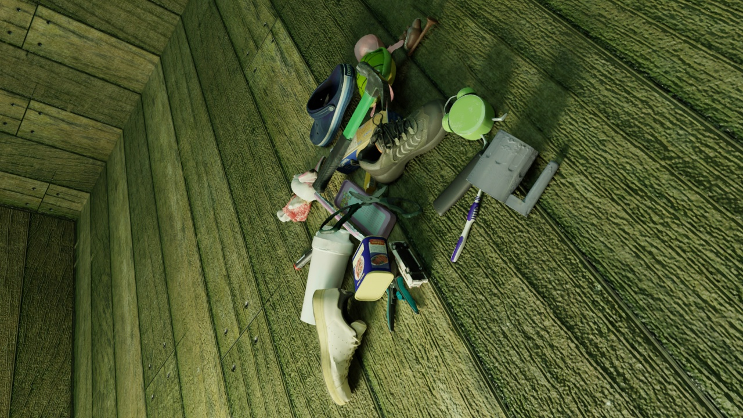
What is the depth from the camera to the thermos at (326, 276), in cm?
121.2
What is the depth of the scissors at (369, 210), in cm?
112.2
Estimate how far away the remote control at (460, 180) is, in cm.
102.3
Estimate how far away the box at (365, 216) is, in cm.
120.0
